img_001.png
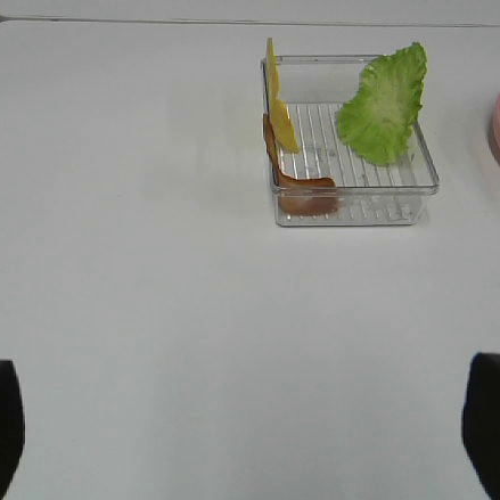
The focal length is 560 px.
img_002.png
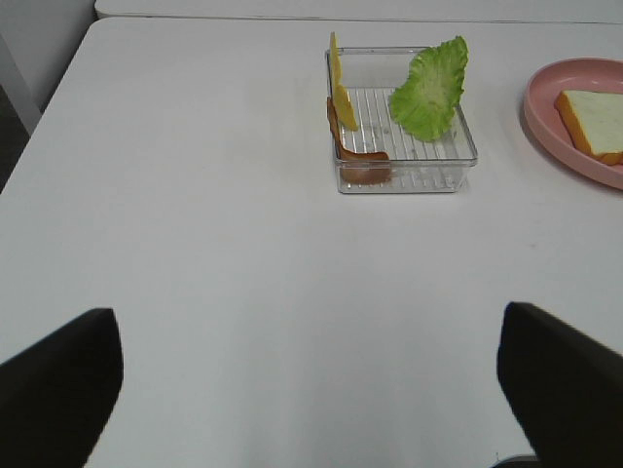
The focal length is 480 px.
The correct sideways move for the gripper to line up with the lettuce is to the right.
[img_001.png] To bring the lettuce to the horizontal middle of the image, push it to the left.
